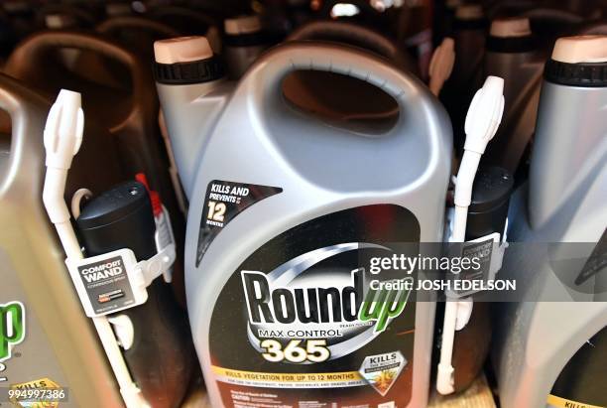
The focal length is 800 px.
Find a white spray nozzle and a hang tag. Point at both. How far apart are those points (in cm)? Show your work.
White spray nozzle: pixel (63, 130), depth: about 66.1 cm
Hang tag: pixel (108, 282), depth: about 70.3 cm
Difference across the image: about 13.3 cm
Depth difference = 70.3 - 66.1 = 4.2 cm
Distance = sqrt(difference across the image^2 + depth difference^2) = sqrt(13.3^2 + 4.2^2) = 13.9 cm
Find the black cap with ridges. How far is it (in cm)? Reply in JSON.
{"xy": [185, 62], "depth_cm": 70.2}
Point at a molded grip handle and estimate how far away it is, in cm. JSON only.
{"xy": [337, 64], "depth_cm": 67.8}
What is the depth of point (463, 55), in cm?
92.3
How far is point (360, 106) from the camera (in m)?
0.834
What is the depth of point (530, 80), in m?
0.808
